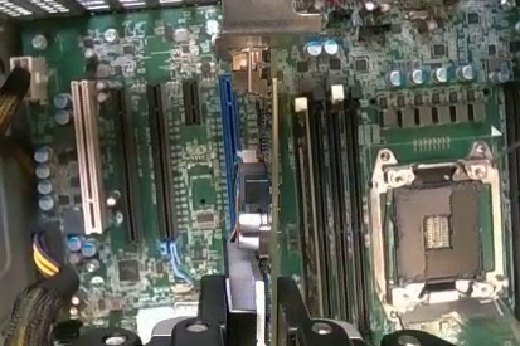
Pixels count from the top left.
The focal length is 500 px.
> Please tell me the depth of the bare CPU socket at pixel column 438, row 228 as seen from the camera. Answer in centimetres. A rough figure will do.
Somewhere near 29 centimetres.
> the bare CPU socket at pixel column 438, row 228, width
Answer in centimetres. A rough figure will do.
About 8 centimetres across.
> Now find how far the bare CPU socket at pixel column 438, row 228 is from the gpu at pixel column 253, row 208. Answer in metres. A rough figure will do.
Just about 0.19 metres.
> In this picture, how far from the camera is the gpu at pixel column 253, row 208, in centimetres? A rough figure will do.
Maybe 15 centimetres.
